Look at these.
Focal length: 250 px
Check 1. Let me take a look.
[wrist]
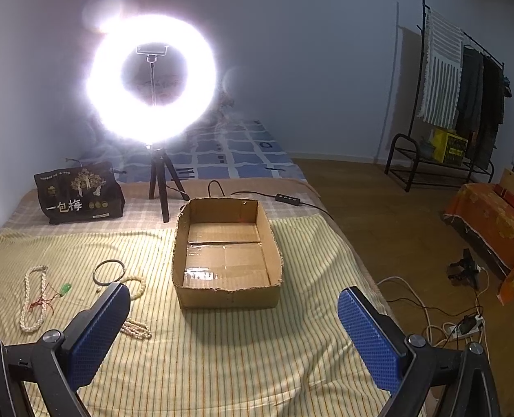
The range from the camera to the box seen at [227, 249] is 51 cm.
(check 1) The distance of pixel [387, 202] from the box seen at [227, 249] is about 139 cm.
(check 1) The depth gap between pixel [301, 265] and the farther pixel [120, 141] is 68 cm.
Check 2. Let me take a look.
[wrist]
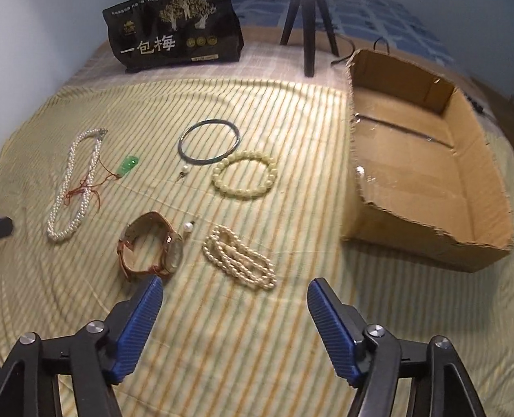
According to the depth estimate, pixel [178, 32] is 33 cm from the camera.
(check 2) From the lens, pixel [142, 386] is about 15 cm away.
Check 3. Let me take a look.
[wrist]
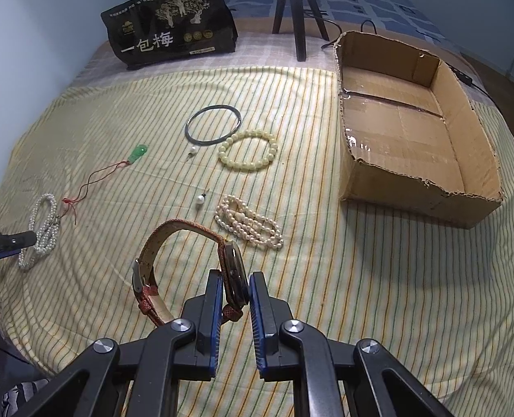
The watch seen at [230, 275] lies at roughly 11 cm from the camera.
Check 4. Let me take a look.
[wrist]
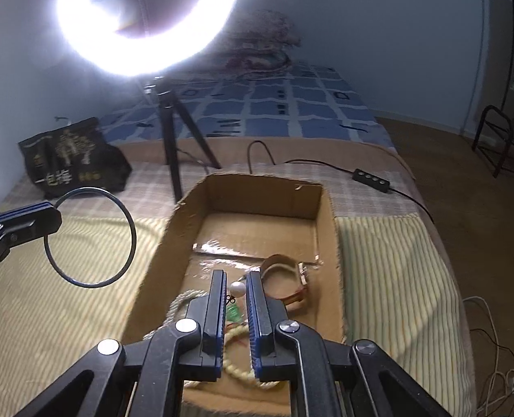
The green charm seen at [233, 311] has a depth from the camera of 25 cm.
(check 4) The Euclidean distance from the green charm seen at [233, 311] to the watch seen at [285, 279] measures 7 cm.
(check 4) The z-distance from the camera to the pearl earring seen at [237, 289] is 25 cm.
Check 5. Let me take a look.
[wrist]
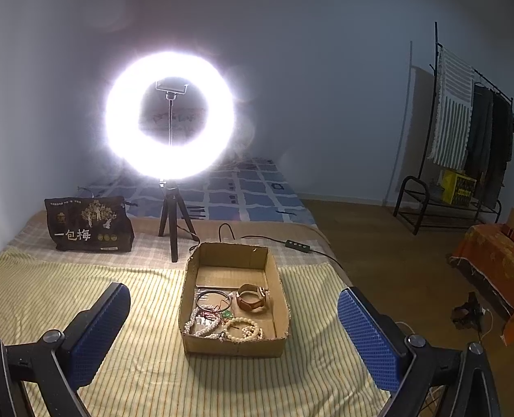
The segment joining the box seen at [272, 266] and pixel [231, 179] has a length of 80 cm.
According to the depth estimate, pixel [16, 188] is 51 cm from the camera.
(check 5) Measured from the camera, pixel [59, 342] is 5 cm away.
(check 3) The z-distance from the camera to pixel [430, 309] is 17 cm.
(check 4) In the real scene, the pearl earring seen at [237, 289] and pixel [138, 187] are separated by 30 cm, point to point.
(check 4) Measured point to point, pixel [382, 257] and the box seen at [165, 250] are 27 cm apart.
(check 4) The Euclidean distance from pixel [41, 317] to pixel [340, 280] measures 38 cm.
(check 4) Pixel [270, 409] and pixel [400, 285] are 21 cm apart.
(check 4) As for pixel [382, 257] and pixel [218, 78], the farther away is pixel [218, 78].
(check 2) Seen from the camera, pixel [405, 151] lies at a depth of 25 cm.
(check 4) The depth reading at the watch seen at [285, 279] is 28 cm.
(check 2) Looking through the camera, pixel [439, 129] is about 27 cm away.
